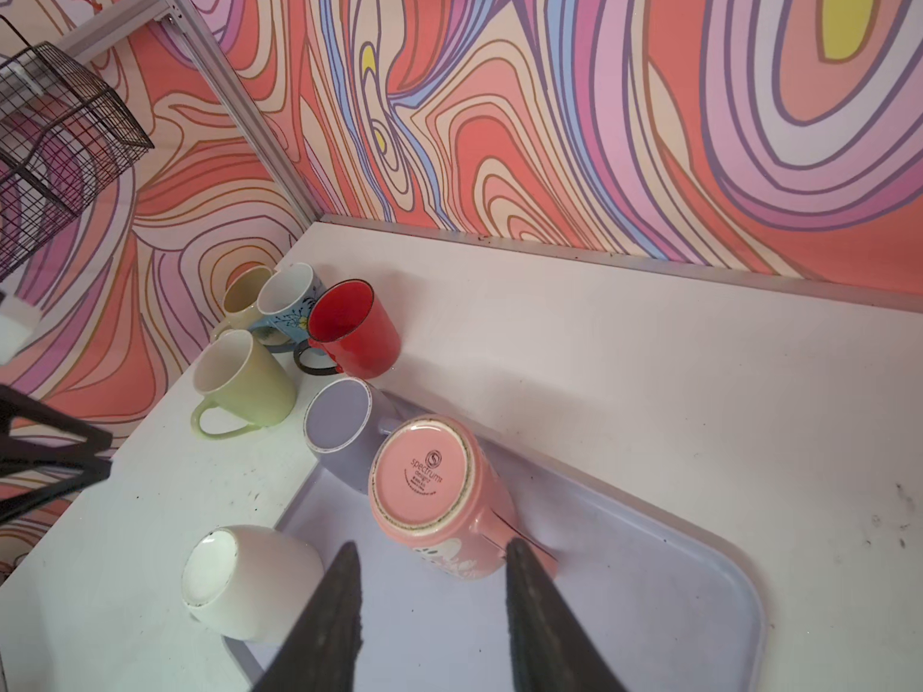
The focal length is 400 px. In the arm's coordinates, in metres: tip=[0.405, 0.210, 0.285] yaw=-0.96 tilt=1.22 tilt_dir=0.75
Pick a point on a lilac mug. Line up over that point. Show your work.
Lilac mug: pixel (350, 413)
Spot straight below the gripper: (554, 662)
Error right in the picture ≈ -0.138 m
Error up in the picture ≈ 0.169 m
Picture right, in the arm's axes = (cos(yaw), sin(yaw)) = (cos(-0.96), sin(-0.96)) = (0.574, -0.819)
Picture up, in the arm's axes = (-sin(yaw), cos(yaw)) = (0.819, 0.574)
Move = error right × picture right + error up × picture up = -0.138 × (0.574, -0.819) + 0.169 × (0.819, 0.574) = (0.059, 0.210) m
Target = tip + move = (0.405, 0.210) + (0.059, 0.210) = (0.464, 0.420) m
Distance to move = √(0.059² + 0.210²) = 0.218 m
Already lined up (within 0.02 m)? 0.218 ≥ 0.02, so no
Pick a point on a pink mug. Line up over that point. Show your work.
Pink mug: pixel (439, 495)
Spot straight below the gripper: (554, 662)
Error right in the picture ≈ -0.047 m
Error up in the picture ≈ 0.077 m
Picture right, in the arm's axes = (cos(yaw), sin(yaw)) = (cos(-0.96), sin(-0.96)) = (0.574, -0.819)
Picture up, in the arm's axes = (-sin(yaw), cos(yaw)) = (0.819, 0.574)
Move = error right × picture right + error up × picture up = -0.047 × (0.574, -0.819) + 0.077 × (0.819, 0.574) = (0.036, 0.083) m
Target = tip + move = (0.405, 0.210) + (0.036, 0.083) = (0.441, 0.293) m
Distance to move = √(0.036² + 0.083²) = 0.090 m
Already lined up (within 0.02 m)? 0.090 ≥ 0.02, so no
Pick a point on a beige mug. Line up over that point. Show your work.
Beige mug: pixel (243, 383)
Spot straight below the gripper: (554, 662)
Error right in the picture ≈ -0.282 m
Error up in the picture ≈ 0.237 m
Picture right, in the arm's axes = (cos(yaw), sin(yaw)) = (cos(-0.96), sin(-0.96)) = (0.574, -0.819)
Picture up, in the arm's axes = (-sin(yaw), cos(yaw)) = (0.819, 0.574)
Move = error right × picture right + error up × picture up = -0.282 × (0.574, -0.819) + 0.237 × (0.819, 0.574) = (0.032, 0.367) m
Target = tip + move = (0.405, 0.210) + (0.032, 0.367) = (0.437, 0.577) m
Distance to move = √(0.032² + 0.367²) = 0.368 m
Already lined up (within 0.02 m)? 0.368 ≥ 0.02, so no
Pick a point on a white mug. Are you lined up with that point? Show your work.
White mug: pixel (251, 576)
Spot straight below the gripper: (554, 662)
Error right in the picture ≈ -0.211 m
Error up in the picture ≈ 0.051 m
Picture right, in the arm's axes = (cos(yaw), sin(yaw)) = (cos(-0.96), sin(-0.96)) = (0.574, -0.819)
Picture up, in the arm's axes = (-sin(yaw), cos(yaw)) = (0.819, 0.574)
Move = error right × picture right + error up × picture up = -0.211 × (0.574, -0.819) + 0.051 × (0.819, 0.574) = (-0.079, 0.202) m
Target = tip + move = (0.405, 0.210) + (-0.079, 0.202) = (0.326, 0.412) m
Distance to move = √((-0.079)² + 0.202²) = 0.217 m
Lined up (within 0.02 m)? 0.217 ≥ 0.02, so no
